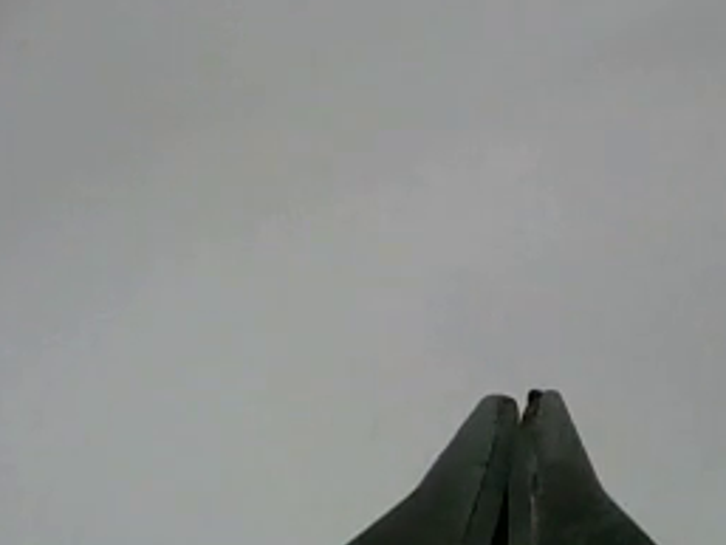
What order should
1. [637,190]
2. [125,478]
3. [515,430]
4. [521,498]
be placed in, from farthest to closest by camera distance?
1. [125,478]
2. [637,190]
3. [515,430]
4. [521,498]

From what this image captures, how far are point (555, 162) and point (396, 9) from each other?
0.115 metres

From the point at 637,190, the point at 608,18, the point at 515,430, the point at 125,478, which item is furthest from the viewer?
the point at 125,478

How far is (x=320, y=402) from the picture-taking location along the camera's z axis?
436 mm

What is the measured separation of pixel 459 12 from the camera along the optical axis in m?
0.443

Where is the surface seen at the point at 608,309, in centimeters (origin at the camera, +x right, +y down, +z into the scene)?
(8.1, 1.2, 36.3)

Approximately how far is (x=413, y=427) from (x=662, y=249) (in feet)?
0.366

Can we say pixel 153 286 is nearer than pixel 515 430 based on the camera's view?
No

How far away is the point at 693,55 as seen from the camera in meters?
0.366

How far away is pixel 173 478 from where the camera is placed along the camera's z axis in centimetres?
47.9

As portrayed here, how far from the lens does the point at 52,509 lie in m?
0.527

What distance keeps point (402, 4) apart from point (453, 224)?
0.107m

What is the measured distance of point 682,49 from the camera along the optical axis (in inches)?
14.57

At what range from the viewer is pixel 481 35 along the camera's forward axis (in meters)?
0.432

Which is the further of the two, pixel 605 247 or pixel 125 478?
pixel 125 478

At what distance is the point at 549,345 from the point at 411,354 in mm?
59

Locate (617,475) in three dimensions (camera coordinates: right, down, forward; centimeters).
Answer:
(8.0, 6.4, 34.5)

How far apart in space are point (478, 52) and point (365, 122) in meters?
0.057

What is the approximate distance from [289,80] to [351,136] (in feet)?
0.171

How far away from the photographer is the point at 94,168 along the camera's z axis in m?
0.577

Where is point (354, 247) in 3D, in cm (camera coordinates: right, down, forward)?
(-0.2, -1.0, 44.6)

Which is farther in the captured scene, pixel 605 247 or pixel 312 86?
pixel 312 86

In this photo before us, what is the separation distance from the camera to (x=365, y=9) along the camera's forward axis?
479mm
